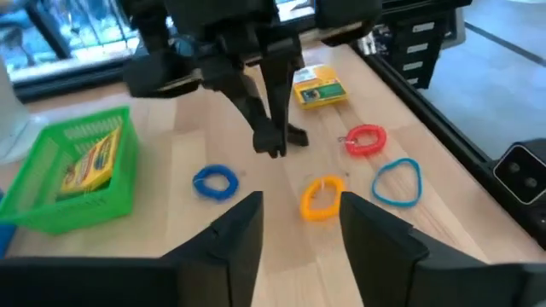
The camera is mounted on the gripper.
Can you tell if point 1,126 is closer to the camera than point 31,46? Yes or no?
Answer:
yes
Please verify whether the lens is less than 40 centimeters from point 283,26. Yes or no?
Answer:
yes
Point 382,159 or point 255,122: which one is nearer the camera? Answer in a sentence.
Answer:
It looks like point 255,122 is nearer.
